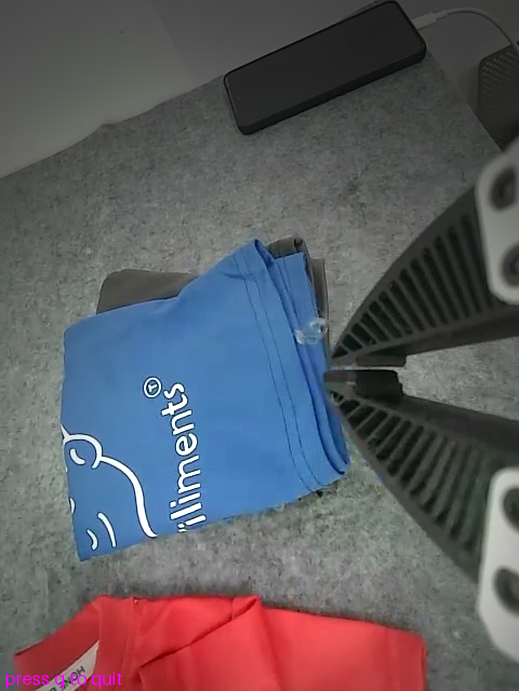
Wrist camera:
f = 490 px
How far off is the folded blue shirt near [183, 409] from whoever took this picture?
Maybe 0.288 m.
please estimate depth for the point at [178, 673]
The camera is 0.235 m from the point at [178, 673].
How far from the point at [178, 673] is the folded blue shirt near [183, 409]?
About 0.130 m.
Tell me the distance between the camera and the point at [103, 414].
Roughly 0.301 m from the viewpoint.
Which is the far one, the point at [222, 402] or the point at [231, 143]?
It would be the point at [231, 143].
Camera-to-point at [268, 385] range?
The point at [268, 385] sits about 0.264 m away.
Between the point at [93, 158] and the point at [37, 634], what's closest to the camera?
The closer one is the point at [37, 634].
